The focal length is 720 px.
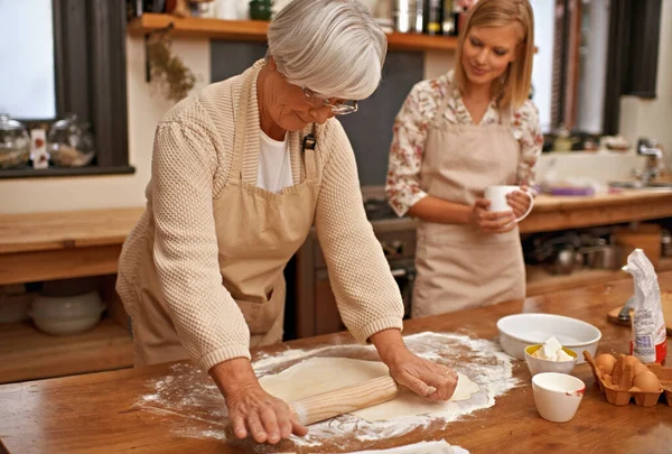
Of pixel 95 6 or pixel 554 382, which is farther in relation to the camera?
pixel 95 6

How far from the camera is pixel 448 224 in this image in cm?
224

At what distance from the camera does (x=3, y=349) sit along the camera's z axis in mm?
2576

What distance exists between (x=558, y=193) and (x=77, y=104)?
7.80ft

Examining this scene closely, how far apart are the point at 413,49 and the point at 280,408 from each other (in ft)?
9.48

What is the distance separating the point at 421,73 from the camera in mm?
3785

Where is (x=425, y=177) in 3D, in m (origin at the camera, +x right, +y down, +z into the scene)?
(0.28, -0.16, 2.28)

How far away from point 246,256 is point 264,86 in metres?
0.38

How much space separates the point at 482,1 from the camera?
210 cm

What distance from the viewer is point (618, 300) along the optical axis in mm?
1985

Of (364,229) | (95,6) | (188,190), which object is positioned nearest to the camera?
(188,190)

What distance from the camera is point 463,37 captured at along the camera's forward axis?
214 cm

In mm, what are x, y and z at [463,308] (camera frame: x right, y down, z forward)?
(398, 256, 2264)

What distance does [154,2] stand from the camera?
2.95m

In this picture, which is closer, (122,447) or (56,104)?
(122,447)

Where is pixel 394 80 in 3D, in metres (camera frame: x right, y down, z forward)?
(0.30, -0.75, 3.71)

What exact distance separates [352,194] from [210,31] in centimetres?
173

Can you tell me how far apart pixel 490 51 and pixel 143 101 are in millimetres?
1640

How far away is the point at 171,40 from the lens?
10.1 ft

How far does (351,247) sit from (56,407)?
0.66m

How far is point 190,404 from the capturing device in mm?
1303

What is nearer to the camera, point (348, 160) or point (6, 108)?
point (348, 160)

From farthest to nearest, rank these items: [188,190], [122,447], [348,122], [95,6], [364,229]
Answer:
1. [348,122]
2. [95,6]
3. [364,229]
4. [188,190]
5. [122,447]
